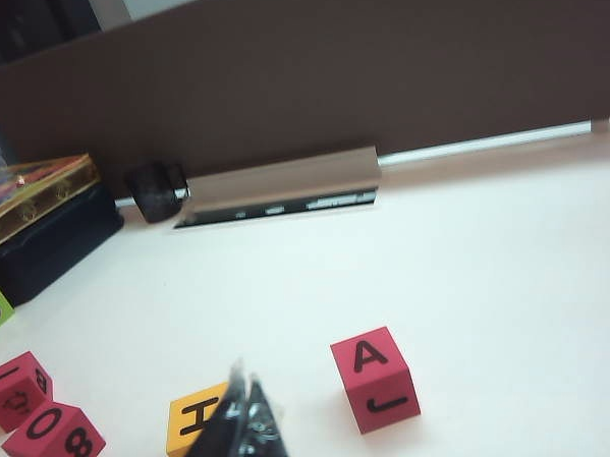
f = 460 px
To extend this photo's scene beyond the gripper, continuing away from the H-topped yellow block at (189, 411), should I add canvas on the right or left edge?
right
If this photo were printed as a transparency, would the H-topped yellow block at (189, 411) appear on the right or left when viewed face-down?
right
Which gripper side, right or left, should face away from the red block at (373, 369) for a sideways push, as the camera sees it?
left
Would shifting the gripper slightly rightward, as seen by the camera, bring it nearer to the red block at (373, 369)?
yes
